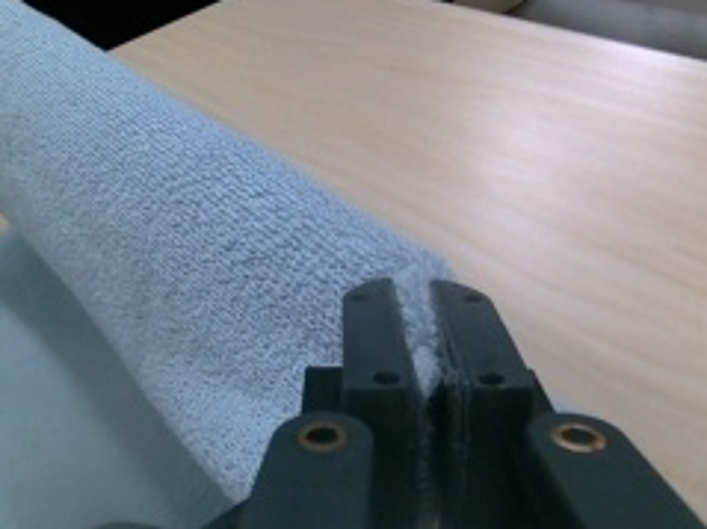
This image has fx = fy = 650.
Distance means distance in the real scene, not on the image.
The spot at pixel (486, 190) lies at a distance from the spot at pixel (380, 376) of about 0.29m.
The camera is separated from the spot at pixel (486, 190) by 0.36m.
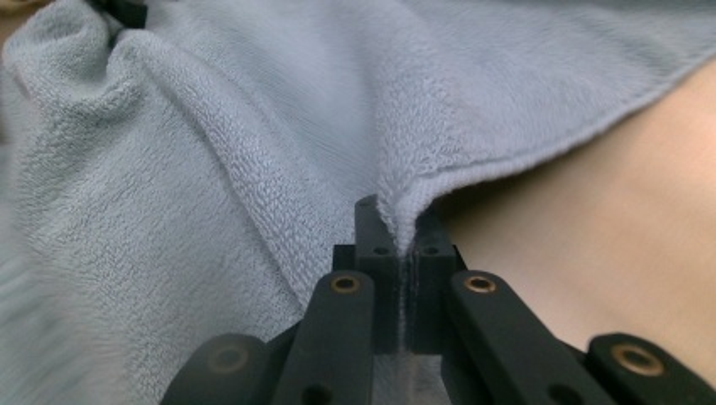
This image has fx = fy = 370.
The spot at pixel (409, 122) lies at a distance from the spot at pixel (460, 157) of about 0.02m.
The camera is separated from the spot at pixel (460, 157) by 0.11m.
